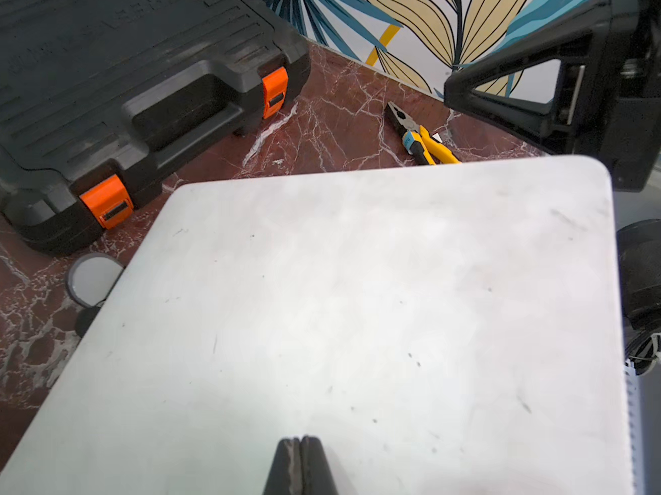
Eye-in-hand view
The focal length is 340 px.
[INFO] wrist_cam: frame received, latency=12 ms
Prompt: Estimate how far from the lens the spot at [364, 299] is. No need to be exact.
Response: 13 cm

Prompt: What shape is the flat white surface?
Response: Rectangular with rounded corners

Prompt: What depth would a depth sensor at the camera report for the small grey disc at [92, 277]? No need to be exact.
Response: 17 cm

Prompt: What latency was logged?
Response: 12 ms

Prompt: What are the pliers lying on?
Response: The reddish-brown marbled surface

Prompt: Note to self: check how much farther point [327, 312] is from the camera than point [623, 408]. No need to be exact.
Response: 4 cm

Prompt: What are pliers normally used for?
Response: They are used for gripping, bending or cutting things such as wire.

